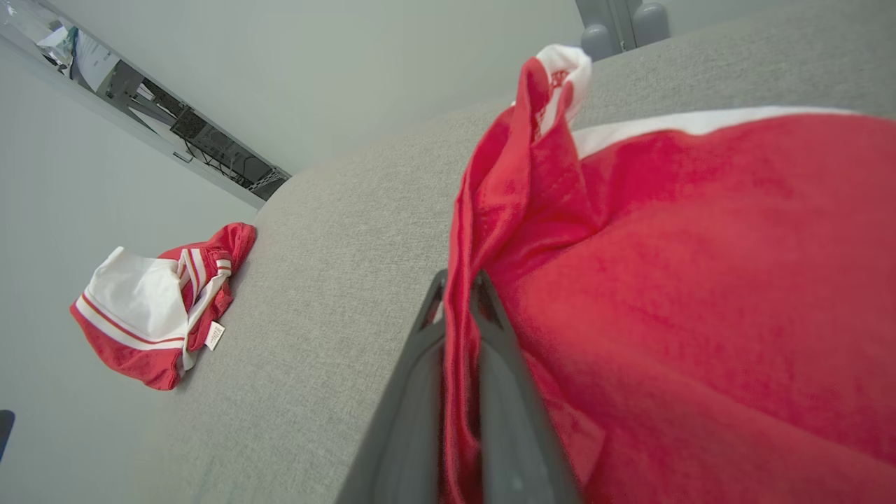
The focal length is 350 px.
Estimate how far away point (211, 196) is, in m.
0.824
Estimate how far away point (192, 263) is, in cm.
40.1
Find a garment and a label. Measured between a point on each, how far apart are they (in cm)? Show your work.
Garment: pixel (150, 303), depth: about 38.9 cm
Label: pixel (215, 330), depth: about 38.5 cm
Gap across the image: about 8.6 cm
Depth gap = 38.9 - 38.5 = 0.4 cm
Straight-line distance = sqrt(gap across the image^2 + depth gap^2) = sqrt(8.6^2 + 0.4^2) = 8.6 cm
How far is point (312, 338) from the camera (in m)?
0.268
